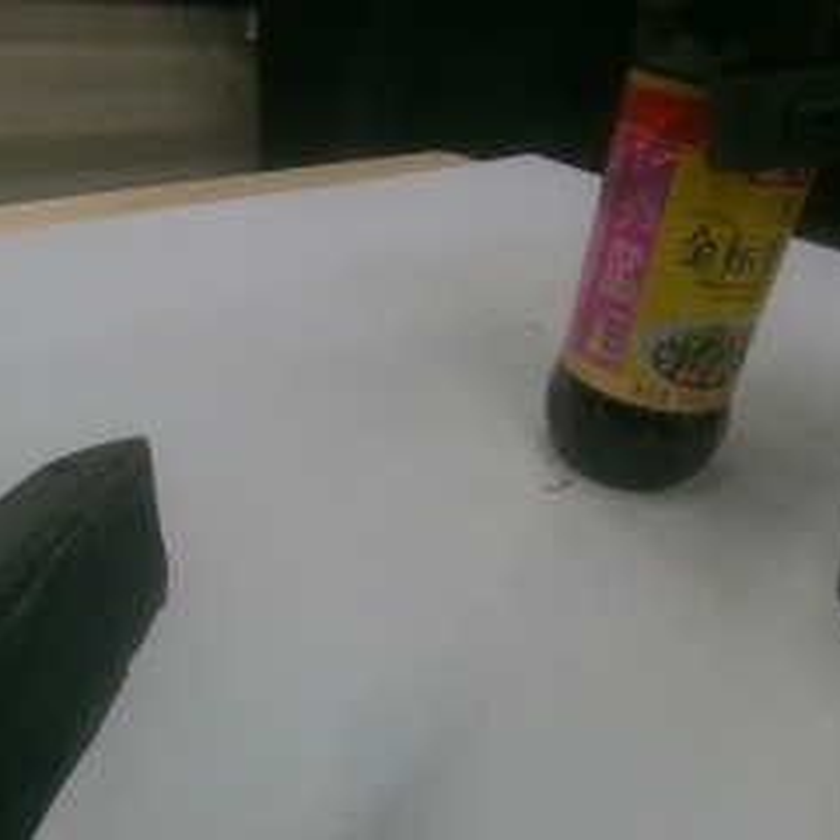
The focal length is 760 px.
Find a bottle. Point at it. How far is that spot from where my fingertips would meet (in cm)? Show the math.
Where the fingertips would meet: pixel (496, 463), depth ≈ 11.2 cm
Bottle: pixel (691, 229), depth ≈ 22.3 cm
Ahead = object depth - fingertip depth = 22.3 - 11.2 = 11.1 cm
Right of the fingertips ≈ 6.8 cm
Down from the fingertips ≈ -6.2 cm
Distance = √(ahead² + right² + down²) = √(11.1² + 6.8² + (-6.2)²) = 14.4 cm
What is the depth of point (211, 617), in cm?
19.2
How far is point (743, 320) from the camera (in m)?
0.241
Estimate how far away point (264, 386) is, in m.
0.290
